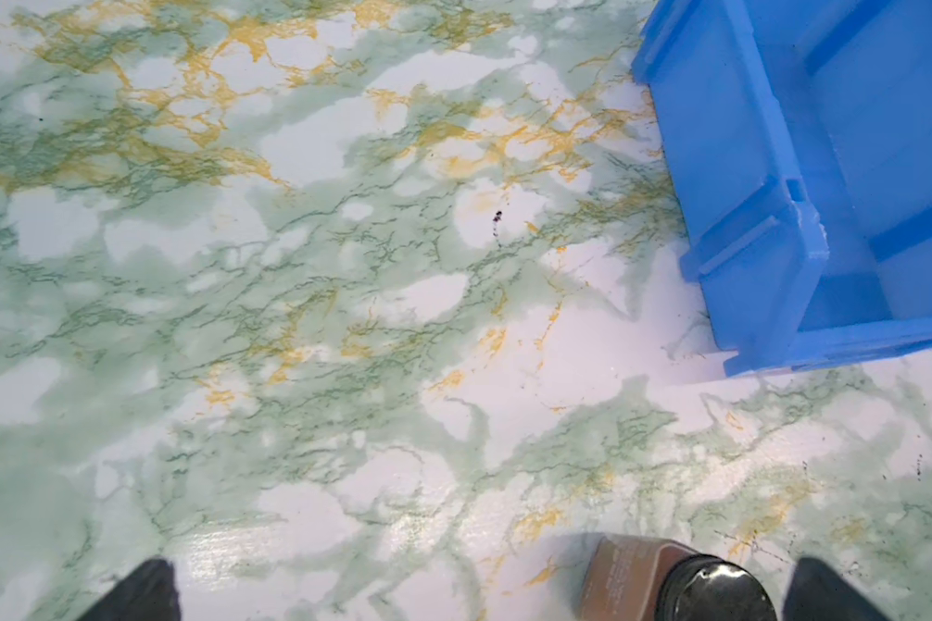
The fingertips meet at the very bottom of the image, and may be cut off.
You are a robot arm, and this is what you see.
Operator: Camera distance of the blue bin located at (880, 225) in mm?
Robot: 413 mm
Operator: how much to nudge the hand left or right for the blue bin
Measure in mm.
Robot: 274 mm to the right
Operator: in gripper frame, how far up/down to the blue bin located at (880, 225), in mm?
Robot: 91 mm down
